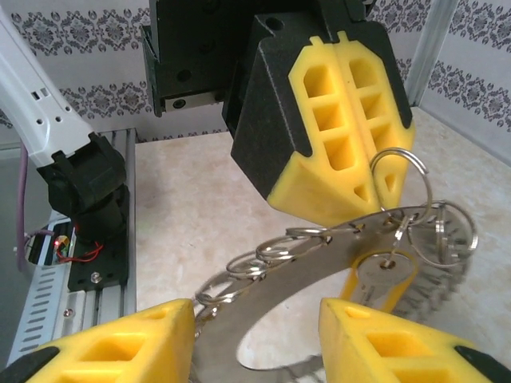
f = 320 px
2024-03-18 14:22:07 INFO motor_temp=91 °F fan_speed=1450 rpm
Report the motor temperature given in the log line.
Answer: 91 °F
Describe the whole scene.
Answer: A curved metal piece lined with small rings is held up over a pale, mottled surface, with yellow ribbed gripper fingers near it and a key hanging from one side. A white and black robot arm part stands on a metal rail at the left. Behind, the walls have a dark ornamental pattern on a light background.
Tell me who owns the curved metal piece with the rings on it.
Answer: I can't tell who owns it from the photo.
Alignment to the yellow key near (387, 281), two components please: lateral and vertical. Use m. A rough figure will do. Leave out the unit. Use signs: + is right and down.
Answer: [0.04, 0.00]
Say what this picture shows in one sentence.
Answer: Yellow-fingered grippers are around a curved metal piece with rings and a key hanging from it, above a pale surface.
